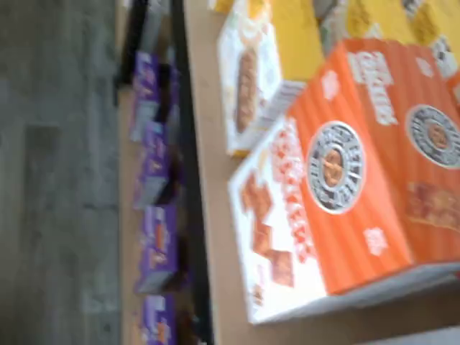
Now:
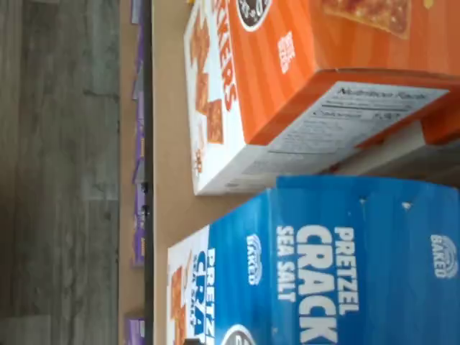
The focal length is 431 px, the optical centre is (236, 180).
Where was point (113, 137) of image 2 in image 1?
[113, 248]
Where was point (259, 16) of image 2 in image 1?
[339, 206]
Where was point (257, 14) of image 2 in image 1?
[337, 203]
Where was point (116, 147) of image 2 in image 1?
[115, 258]
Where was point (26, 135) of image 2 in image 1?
[27, 252]
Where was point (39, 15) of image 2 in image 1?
[41, 136]
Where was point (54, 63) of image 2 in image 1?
[55, 180]
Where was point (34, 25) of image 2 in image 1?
[36, 146]
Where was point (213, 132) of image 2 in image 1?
[280, 276]
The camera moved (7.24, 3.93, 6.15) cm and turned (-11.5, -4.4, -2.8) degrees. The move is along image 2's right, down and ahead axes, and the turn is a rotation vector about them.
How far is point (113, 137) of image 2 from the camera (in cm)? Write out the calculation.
In image 1: (113, 248)
Lens distortion: small
Corrected for the turn = (113, 248) rotated by (11.5, 4.4, 2.8) degrees = (148, 155)
Disparity in x = 148 − 113 = 35 px
Pixels from centre = 148 − 236 = -88 px
Depth = (focal length × move right − pixels from centre × move ahead) ÷ disparity = (431 × 7.24 − (-88) × 6.15) ÷ 35 = (3120.44 − (-541.2)) ÷ 35 = 3661.64 ÷ 35 = 104.6 cm
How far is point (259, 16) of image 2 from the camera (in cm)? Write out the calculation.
In image 1: (339, 206)
Lens distortion: small
Corrected for the turn = (339, 206) rotated by (11.5, 4.4, 2.8) degrees = (376, 125)
Disparity in x = 376 − 259 = 117 px
Pixels from centre = 376 − 236 = 140 px
Depth = (focal length × move right − pixels from centre × move ahead) ÷ disparity = (431 × 7.24 − 140 × 6.15) ÷ 117 = (3120.44 − 861) ÷ 117 = 2259.44 ÷ 117 = 19.3 cm
